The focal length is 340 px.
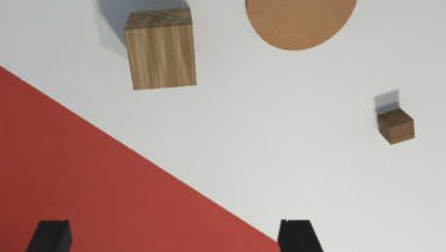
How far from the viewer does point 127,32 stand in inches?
10.46

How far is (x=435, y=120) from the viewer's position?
425mm

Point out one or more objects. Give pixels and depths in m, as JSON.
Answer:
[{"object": "block", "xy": [160, 48], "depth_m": 0.277}]

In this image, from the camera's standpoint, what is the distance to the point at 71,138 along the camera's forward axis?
3.768 feet

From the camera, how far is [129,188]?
4.262 ft

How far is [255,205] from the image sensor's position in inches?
18.39

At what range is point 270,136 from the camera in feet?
1.345

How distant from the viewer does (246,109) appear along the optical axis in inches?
15.19

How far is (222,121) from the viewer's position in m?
0.390
